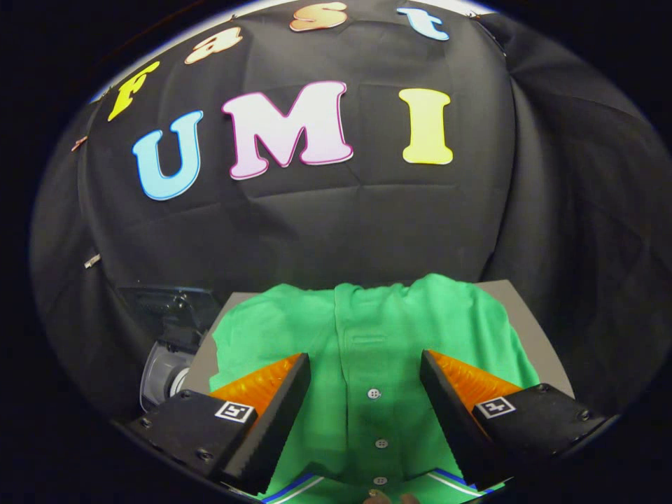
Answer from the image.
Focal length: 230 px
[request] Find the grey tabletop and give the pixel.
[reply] (545, 350)
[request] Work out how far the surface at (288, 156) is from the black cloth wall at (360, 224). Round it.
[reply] approximately 32 centimeters
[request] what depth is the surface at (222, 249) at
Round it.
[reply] approximately 72 centimeters
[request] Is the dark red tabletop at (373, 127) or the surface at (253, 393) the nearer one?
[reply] There isn't a dark red tabletop in this view.
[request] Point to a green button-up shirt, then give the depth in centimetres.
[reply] (367, 336), 18 centimeters
